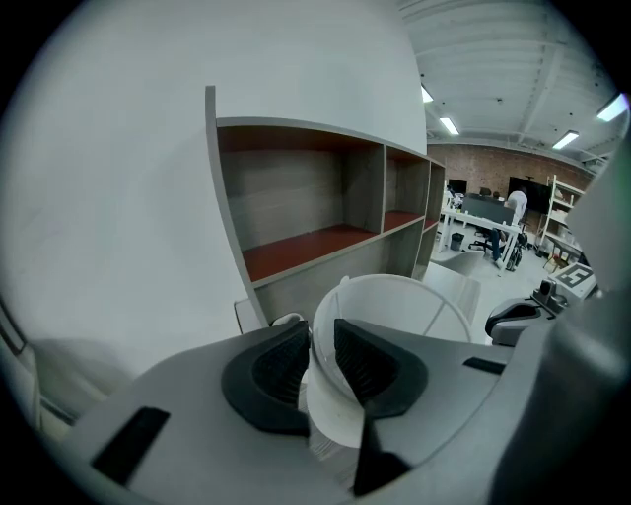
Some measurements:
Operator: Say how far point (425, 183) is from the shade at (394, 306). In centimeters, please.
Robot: 55.4 cm
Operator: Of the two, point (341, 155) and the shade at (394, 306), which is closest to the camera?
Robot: The shade at (394, 306), it seems.
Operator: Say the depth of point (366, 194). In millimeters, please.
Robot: 350 mm, roughly.
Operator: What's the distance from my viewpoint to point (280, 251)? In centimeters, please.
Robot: It's roughly 29.7 cm from the lens.
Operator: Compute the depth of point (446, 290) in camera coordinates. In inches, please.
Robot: It's roughly 23.6 in from the lens.
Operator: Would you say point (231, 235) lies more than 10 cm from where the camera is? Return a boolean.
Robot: true
